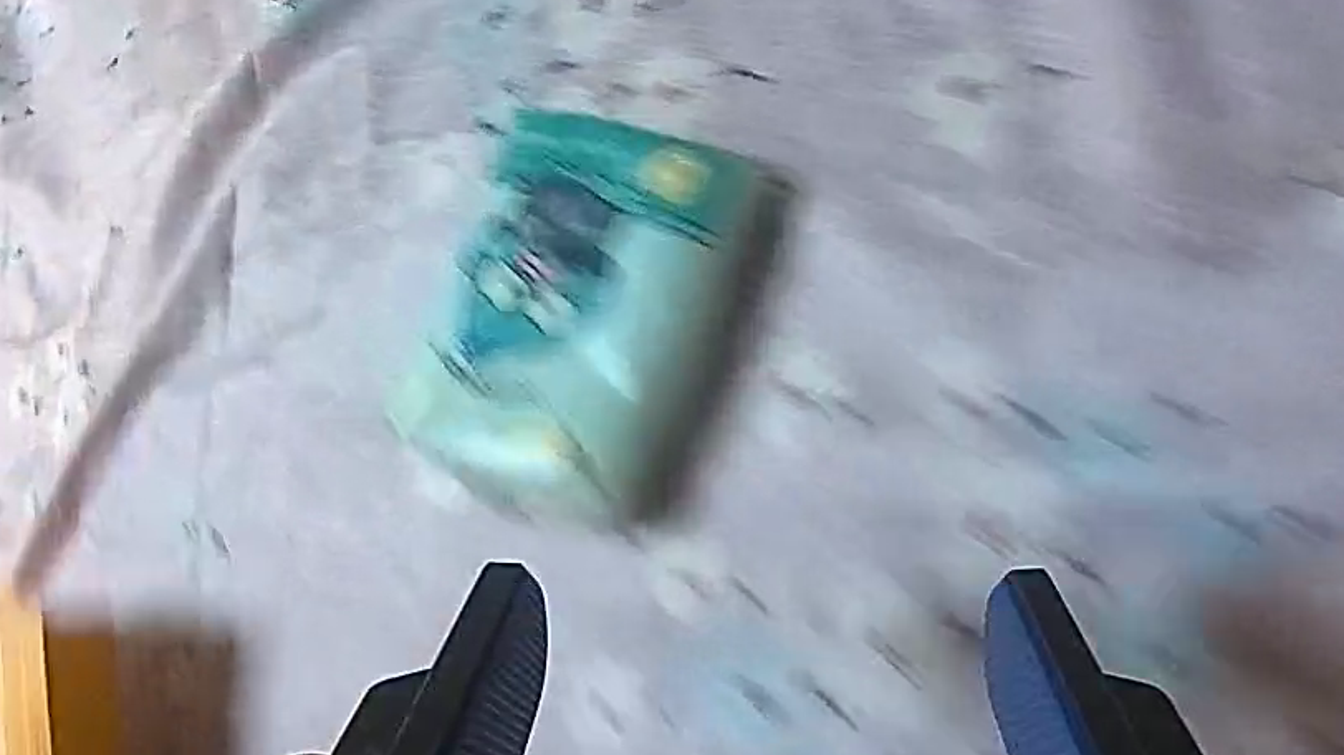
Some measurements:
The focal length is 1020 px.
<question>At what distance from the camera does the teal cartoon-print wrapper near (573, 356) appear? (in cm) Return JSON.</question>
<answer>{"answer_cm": 18.0}</answer>
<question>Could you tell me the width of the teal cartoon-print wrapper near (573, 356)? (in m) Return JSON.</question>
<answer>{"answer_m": 0.055}</answer>
